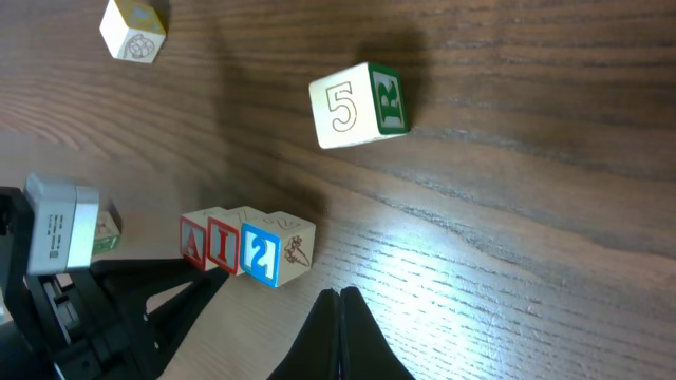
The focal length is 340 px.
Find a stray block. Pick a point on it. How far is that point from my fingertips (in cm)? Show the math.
Where the fingertips would meet: pixel (334, 314), depth ≈ 9.5 cm
Stray block: pixel (278, 235), depth ≈ 17.5 cm
Forward = object depth - fingertip depth = 17.5 - 9.5 = 8.0 cm
Right of the fingertips ≈ -2.9 cm
Down from the fingertips ≈ -1.1 cm
Straight-line distance = sqrt(forward^2 + right^2 + down^2) = sqrt(8.0^2 + (-2.9)^2 + (-1.1)^2) = 8.6 cm
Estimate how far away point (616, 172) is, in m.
0.116
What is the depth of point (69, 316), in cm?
16.4
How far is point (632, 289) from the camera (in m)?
0.118
